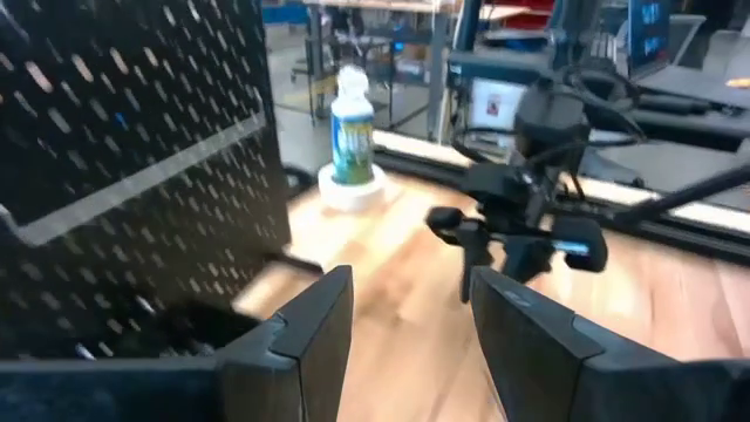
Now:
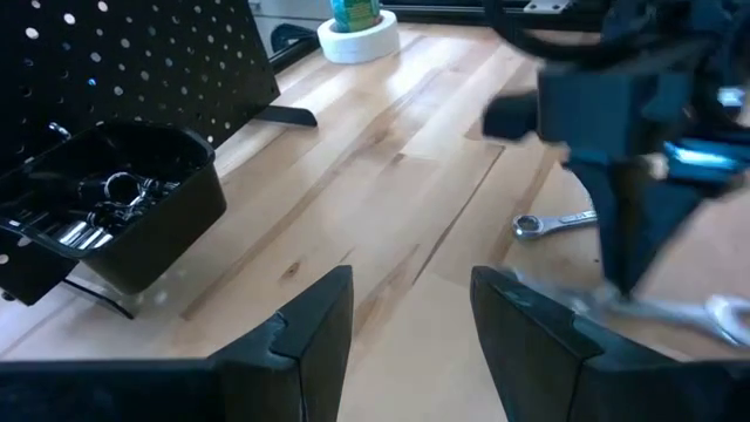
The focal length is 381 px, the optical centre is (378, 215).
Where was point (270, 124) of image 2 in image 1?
[282, 268]
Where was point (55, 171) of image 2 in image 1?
[135, 343]
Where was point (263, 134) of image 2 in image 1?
[274, 277]
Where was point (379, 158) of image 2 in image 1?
[381, 320]
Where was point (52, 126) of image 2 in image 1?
[137, 298]
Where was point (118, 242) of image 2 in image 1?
out of view
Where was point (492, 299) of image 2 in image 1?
on the gripper
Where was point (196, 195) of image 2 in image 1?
hidden
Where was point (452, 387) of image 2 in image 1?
out of view
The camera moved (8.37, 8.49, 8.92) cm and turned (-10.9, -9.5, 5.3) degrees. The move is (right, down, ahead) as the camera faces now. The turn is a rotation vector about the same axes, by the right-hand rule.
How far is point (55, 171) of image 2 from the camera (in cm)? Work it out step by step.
In image 1: (135, 343)
Lens distortion: small
Corrected for the turn = (135, 343) rotated by (10.9, 9.5, -5.3) degrees = (232, 276)
Parallax in x = 232 − 55 = 177 px
Pixels from centre = 232 − 378 = -146 px
Depth = (focal length × move right − pixels from centre × move ahead) ÷ parallax = (381 × 8.37 − (-146) × 8.92) ÷ 177 = (3188.97 − (-1302.32)) ÷ 177 = 4491.29 ÷ 177 = 25.4 cm
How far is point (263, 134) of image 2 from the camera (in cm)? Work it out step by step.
In image 1: (274, 277)
Lens distortion: small
Corrected for the turn = (274, 277) rotated by (10.9, 9.5, -5.3) degrees = (343, 209)
Parallax in x = 343 − 263 = 80 px
Pixels from centre = 343 − 378 = -35 px
Depth = (focal length × move right − pixels from centre × move ahead) ÷ parallax = (381 × 8.37 − (-35) × 8.92) ÷ 80 = (3188.97 − (-312.2)) ÷ 80 = 3501.17 ÷ 80 = 43.8 cm
